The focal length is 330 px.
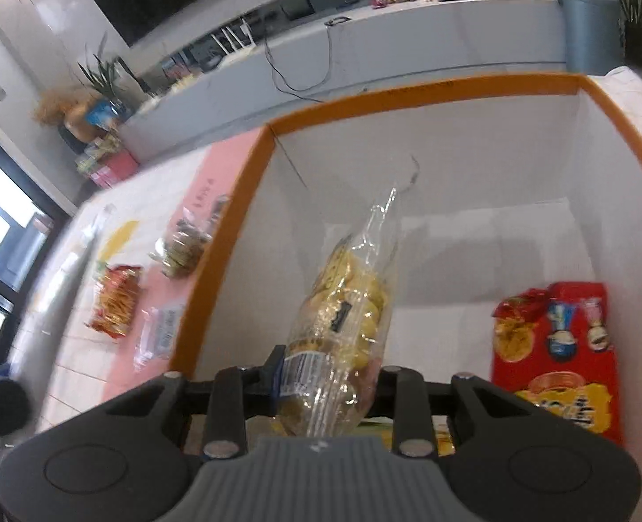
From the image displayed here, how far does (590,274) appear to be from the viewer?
0.17m

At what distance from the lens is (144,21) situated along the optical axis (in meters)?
1.24

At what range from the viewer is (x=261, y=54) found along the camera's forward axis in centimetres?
125.1

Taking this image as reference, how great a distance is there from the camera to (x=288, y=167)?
0.22m

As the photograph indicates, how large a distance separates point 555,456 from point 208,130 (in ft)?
6.26

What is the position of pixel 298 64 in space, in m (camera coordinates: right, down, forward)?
(-0.098, -0.859, 1.278)

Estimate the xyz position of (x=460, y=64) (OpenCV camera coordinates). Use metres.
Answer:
(0.572, -0.815, 1.116)

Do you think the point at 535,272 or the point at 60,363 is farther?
the point at 60,363

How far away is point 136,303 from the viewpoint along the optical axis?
13.68 inches

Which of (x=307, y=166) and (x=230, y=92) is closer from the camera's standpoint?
(x=307, y=166)

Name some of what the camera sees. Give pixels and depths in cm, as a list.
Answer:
- red snack bag (560, 353): 13.7 cm
- box (236, 224): 17.7 cm

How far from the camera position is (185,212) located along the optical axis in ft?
1.35

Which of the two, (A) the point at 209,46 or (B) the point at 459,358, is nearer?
(B) the point at 459,358

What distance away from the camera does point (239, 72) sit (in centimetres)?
134.3

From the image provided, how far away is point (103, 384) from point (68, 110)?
2.54m

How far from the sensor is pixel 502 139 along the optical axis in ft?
0.58

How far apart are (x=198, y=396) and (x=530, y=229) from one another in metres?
0.23

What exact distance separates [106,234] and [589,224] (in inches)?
25.37
